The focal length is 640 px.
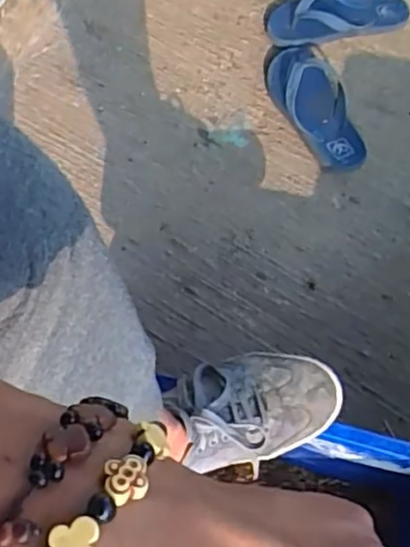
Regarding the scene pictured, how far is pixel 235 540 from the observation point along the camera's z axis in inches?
5.68

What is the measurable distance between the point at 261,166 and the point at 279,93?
0.464ft

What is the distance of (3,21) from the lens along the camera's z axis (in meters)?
1.073

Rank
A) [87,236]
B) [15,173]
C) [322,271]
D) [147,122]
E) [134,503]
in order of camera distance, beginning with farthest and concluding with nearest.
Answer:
[147,122] → [322,271] → [87,236] → [15,173] → [134,503]

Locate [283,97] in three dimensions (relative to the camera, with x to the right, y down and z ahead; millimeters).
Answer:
(131, -295, 1059)

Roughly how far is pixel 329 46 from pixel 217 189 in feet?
1.171

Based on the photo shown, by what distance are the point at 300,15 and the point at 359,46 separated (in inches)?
4.75

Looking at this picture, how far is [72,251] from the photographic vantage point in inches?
11.27

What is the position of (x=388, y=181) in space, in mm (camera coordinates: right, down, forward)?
(292, -147, 1010)

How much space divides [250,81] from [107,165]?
11.52 inches

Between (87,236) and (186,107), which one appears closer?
(87,236)

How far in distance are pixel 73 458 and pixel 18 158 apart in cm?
14.5

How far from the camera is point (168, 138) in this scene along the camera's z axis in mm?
1057

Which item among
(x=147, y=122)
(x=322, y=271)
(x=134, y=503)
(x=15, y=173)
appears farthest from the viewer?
(x=147, y=122)

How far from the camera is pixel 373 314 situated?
0.914 meters

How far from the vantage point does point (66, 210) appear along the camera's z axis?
27.8 centimetres

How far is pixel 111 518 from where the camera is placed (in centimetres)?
13.2

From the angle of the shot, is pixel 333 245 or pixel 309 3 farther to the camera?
pixel 309 3

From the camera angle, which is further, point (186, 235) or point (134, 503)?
point (186, 235)

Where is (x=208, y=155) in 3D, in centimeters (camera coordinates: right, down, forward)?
(0.6, -19.6, 105.0)

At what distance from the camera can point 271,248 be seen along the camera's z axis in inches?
37.96

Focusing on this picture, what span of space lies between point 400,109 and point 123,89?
478mm

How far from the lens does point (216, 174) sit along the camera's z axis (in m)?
1.016
